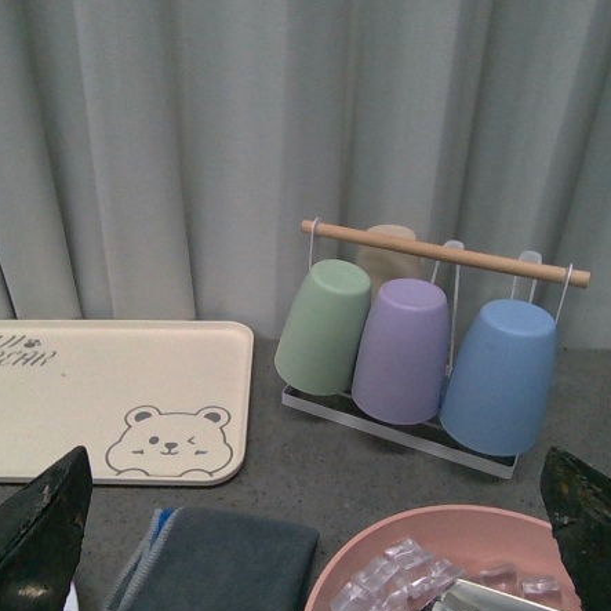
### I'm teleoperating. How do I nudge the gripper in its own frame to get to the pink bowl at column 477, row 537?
12.3 cm to the right; 19.9 cm down; 14.9 cm forward

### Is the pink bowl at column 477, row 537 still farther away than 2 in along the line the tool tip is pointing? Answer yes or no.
yes

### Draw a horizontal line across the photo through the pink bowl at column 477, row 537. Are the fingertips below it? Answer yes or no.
no

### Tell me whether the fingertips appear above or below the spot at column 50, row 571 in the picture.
above

